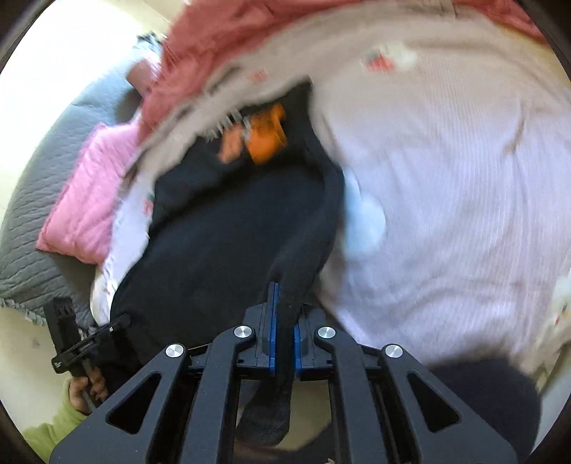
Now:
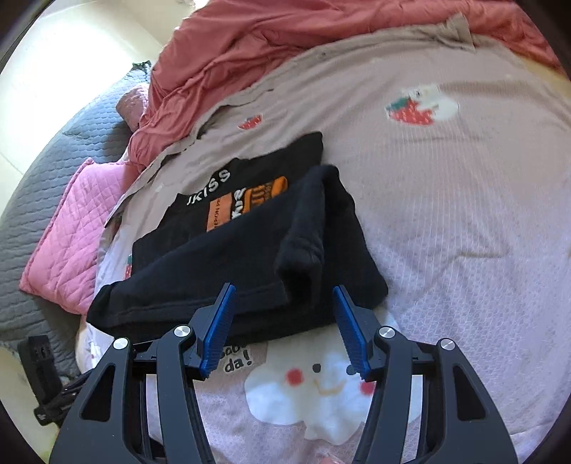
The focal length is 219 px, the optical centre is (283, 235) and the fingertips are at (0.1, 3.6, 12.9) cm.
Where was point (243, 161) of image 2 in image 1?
[251, 104]
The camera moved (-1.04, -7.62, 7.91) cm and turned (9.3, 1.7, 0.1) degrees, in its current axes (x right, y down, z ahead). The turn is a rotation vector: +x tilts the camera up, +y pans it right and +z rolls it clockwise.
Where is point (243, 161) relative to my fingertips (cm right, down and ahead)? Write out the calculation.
Match in image 1: (251, 104)
Lens distortion: too large to triangulate
Estimated depth: about 31.5 cm
Right of the camera: about -6.0 cm
Down from the camera: about -11.1 cm
Offset = (right, down, depth) - fingertips = (-6.0, -11.1, 31.5) - (0.1, 3.6, 12.9) = (-6.1, -14.7, 18.6) cm
Would the fingertips close on that exact spot? no
